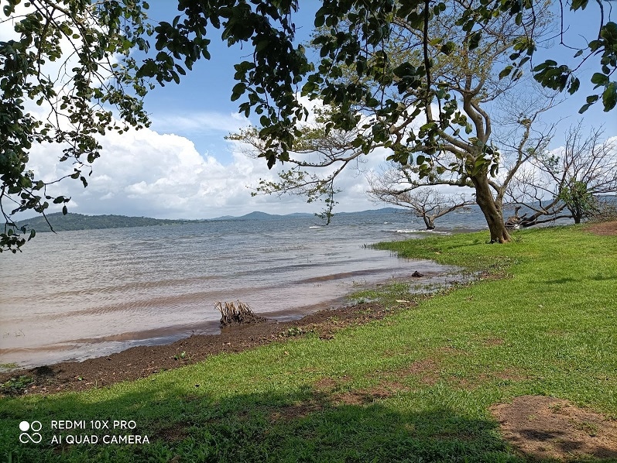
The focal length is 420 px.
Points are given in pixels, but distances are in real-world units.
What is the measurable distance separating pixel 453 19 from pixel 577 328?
1210 centimetres

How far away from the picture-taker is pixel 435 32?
1564cm

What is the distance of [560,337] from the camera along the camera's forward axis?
6.79 meters

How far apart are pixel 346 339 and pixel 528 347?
129 inches

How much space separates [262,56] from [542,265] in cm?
1461

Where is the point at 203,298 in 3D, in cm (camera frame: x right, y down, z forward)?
(-398, 253, 1578)

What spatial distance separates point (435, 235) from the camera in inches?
1363

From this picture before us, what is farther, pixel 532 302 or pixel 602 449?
pixel 532 302

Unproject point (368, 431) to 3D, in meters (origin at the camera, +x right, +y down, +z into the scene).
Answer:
(0.61, 2.02, 4.21)

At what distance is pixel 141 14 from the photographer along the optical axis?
16.9ft

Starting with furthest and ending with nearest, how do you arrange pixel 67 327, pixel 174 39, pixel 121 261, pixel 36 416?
pixel 121 261 → pixel 67 327 → pixel 36 416 → pixel 174 39

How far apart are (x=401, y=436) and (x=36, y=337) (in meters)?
11.4

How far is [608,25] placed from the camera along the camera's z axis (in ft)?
6.59

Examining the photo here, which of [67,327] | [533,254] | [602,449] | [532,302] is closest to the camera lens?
[602,449]

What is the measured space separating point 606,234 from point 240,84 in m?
24.1

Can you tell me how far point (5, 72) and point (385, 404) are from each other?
4910 mm

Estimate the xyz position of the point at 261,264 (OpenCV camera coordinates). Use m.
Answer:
(-2.84, 1.98, 25.17)

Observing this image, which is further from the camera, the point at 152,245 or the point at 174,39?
the point at 152,245

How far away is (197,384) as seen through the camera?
6.38 meters

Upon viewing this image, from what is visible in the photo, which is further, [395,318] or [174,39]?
[395,318]

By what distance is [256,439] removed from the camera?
13.6ft

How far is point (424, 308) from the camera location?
1042 cm

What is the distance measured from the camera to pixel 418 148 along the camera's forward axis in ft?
9.53
